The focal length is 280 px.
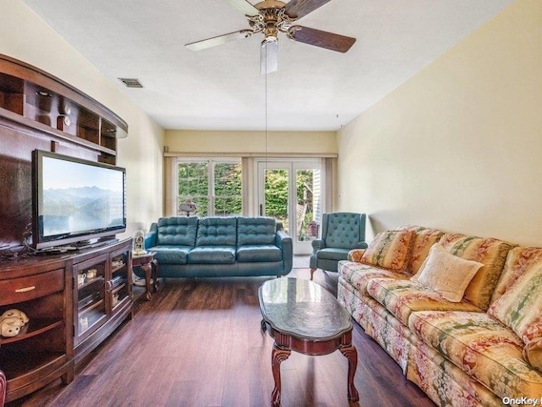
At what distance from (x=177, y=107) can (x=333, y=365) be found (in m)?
4.00

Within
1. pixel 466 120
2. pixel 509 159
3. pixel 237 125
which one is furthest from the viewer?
pixel 237 125

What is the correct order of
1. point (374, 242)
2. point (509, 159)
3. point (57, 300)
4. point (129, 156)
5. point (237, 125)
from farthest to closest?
point (237, 125) > point (129, 156) > point (374, 242) > point (509, 159) > point (57, 300)

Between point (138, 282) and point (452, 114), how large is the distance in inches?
171

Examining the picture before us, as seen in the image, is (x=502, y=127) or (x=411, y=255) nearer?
(x=502, y=127)

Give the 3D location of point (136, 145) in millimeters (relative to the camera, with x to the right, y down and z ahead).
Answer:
(-2044, -882, 4222)

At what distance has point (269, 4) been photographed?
5.69 feet

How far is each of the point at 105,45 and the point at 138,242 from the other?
86.2 inches

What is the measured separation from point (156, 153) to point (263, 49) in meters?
3.71

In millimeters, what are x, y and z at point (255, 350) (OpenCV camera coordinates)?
(-128, 1193, 2296)

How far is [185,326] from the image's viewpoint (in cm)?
272

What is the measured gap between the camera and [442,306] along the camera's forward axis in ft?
6.47

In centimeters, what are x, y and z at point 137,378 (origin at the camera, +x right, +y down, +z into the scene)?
(-92, 120, 191)

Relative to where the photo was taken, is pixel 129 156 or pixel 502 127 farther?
pixel 129 156

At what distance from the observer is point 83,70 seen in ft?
9.28

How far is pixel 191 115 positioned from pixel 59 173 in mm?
3054

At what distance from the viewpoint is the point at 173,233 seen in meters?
4.42

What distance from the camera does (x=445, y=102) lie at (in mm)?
2898

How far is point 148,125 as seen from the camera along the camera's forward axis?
15.5ft

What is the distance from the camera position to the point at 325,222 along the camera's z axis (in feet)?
15.1

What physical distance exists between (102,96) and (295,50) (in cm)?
227

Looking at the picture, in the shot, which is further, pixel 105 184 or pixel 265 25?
pixel 105 184

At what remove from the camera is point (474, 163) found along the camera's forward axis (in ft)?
8.44
